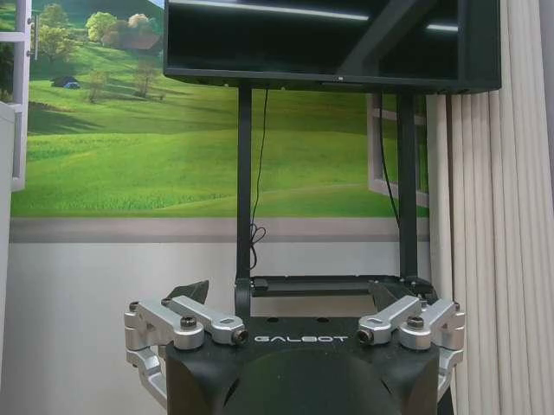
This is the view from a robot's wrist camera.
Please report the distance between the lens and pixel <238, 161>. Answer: About 102.1 cm.
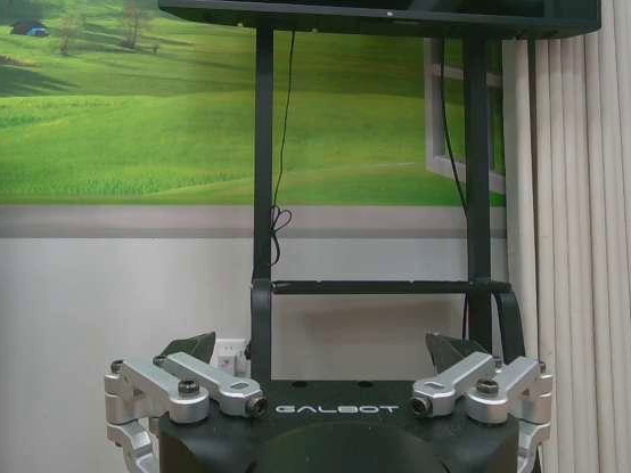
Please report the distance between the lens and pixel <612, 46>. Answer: About 109.5 cm.
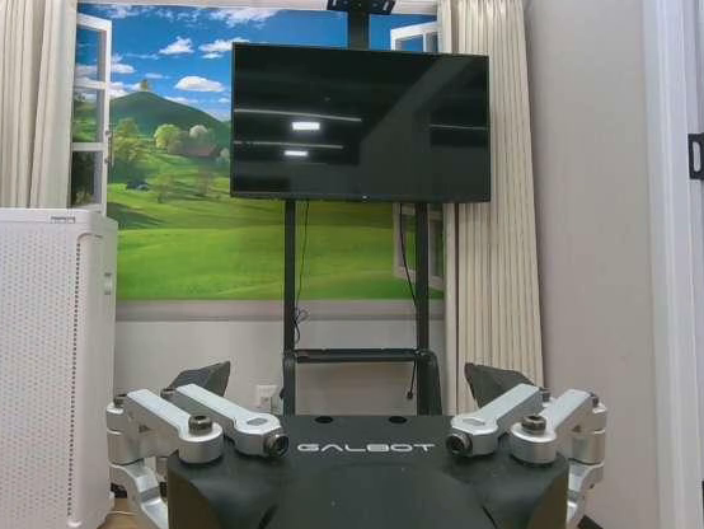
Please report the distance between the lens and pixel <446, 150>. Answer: About 185.0 cm.
